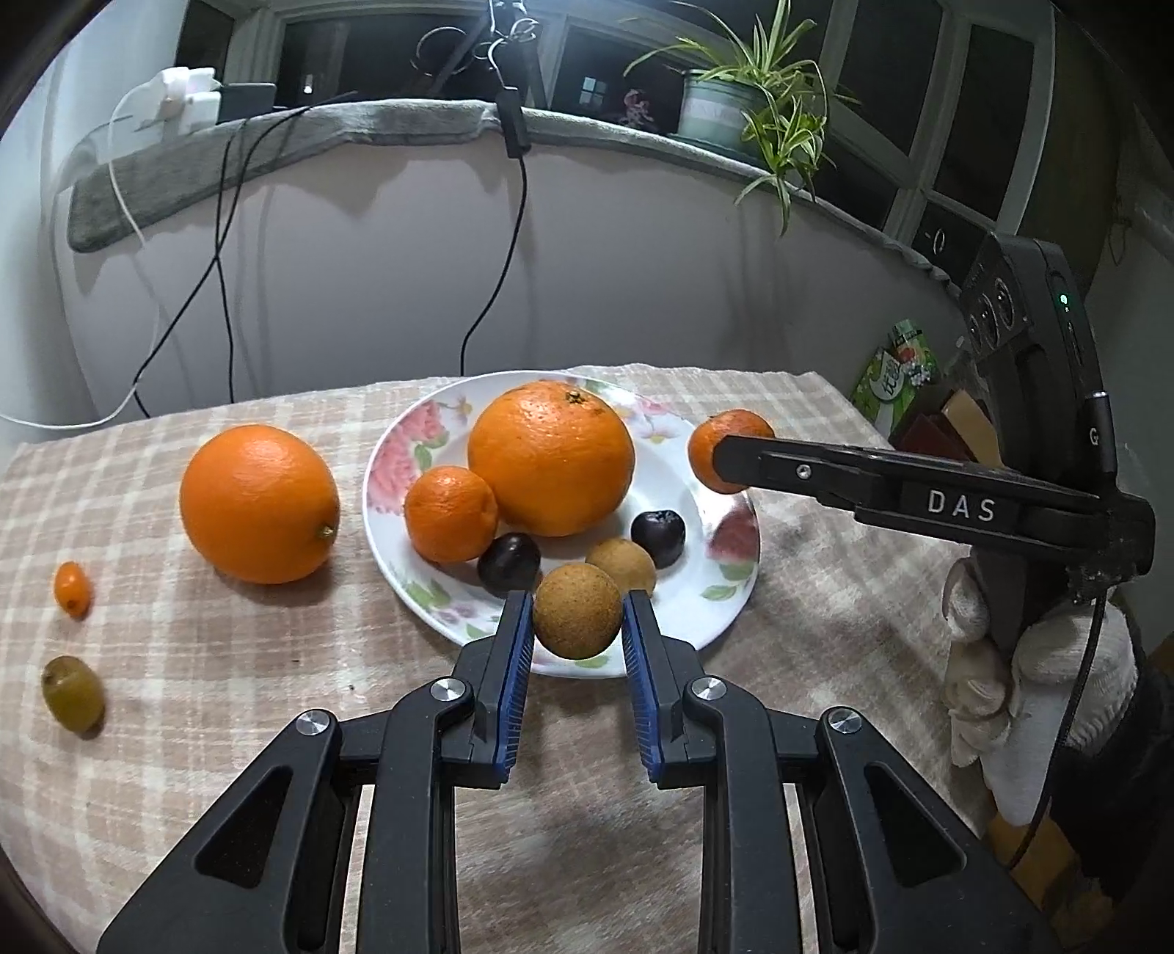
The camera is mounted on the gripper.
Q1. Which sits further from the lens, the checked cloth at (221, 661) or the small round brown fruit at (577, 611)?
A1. checked cloth

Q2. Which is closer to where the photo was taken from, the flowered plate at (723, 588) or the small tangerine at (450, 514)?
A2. small tangerine

